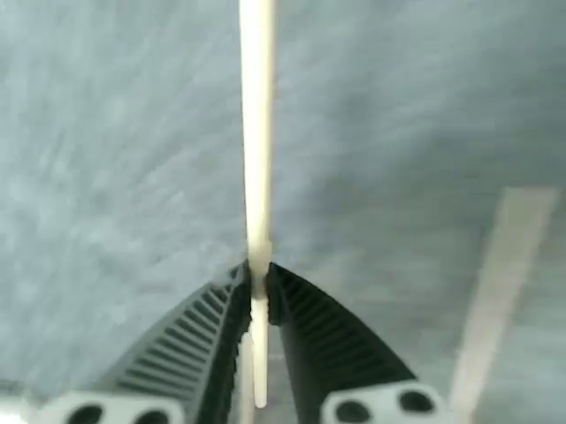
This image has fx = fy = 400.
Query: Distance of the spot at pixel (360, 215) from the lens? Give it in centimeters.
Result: Roughly 15.5 cm.
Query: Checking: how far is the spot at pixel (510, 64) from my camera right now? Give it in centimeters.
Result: Roughly 12.1 cm.
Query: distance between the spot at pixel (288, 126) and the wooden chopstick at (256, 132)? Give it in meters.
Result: Roughly 0.046 m.
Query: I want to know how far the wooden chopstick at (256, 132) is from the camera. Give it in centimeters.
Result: Roughly 9.3 cm.
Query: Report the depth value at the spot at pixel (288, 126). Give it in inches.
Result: Roughly 5.4 in.
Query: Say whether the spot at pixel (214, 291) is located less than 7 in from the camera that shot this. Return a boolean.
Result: True
